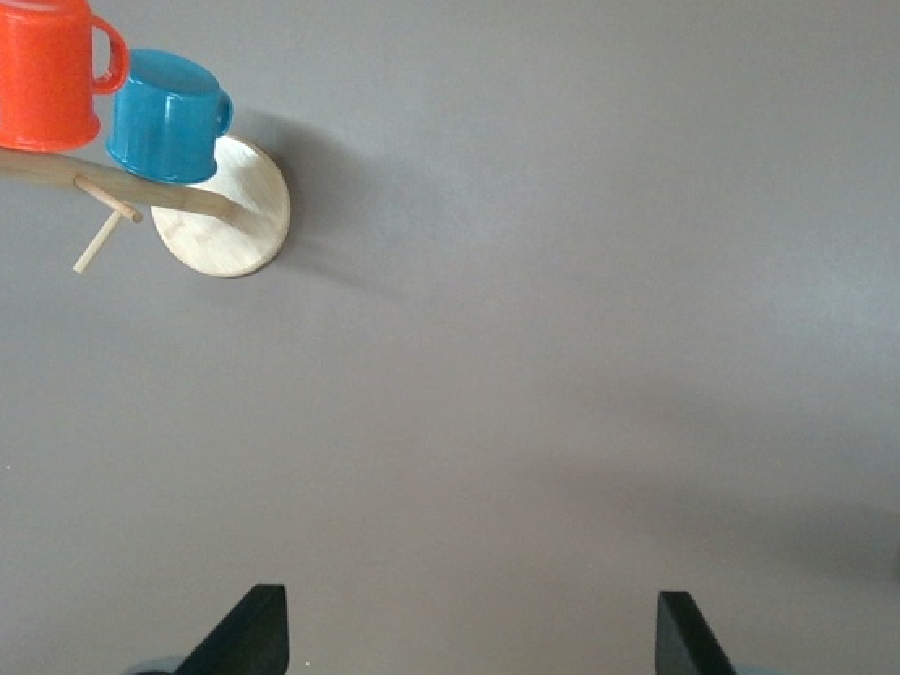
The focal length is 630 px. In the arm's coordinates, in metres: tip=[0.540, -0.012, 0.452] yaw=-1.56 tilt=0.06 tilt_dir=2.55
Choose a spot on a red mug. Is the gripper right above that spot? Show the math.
Red mug: at (46, 73)
Going straight down, the gripper lands at: (517, 388)
Offset right in the image ~ -0.230 m
Offset up in the image ~ 0.204 m
Image right, in the arm's axes = (cos(yaw), sin(yaw)) = (cos(-1.56), sin(-1.56)) = (0.011, -1.000)
Image up, in the arm's axes = (-sin(yaw), cos(yaw)) = (1.000, 0.011)
Move = offset right * image right + offset up * image up = -0.230 * (0.011, -1.000) + 0.204 * (1.000, 0.011) = (0.201, 0.232) m
New position = tip + move = (0.540, -0.012) + (0.201, 0.232) = (0.741, 0.220) m
Length of the move = sqrt(0.201**2 + 0.232**2) = 0.307 m
Lined up (within 0.02 m)? 0.307 >= 0.02, so no
